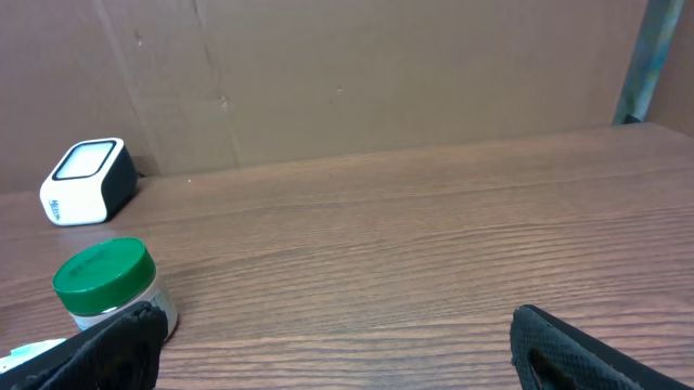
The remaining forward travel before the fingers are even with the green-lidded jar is 135 mm.
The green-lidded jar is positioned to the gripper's left.
